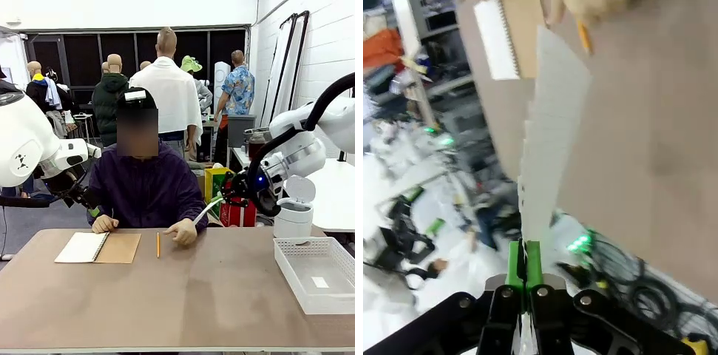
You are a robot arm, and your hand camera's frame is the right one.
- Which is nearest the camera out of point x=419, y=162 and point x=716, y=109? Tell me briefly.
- Point x=716, y=109, by the look of it.
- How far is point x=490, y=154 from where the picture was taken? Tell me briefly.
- Maybe 2.49 metres.
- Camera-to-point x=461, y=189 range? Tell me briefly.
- It's 2.47 metres away.
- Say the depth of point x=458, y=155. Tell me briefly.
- Roughly 2.31 metres from the viewpoint.
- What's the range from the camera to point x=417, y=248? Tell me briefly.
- About 0.46 metres.
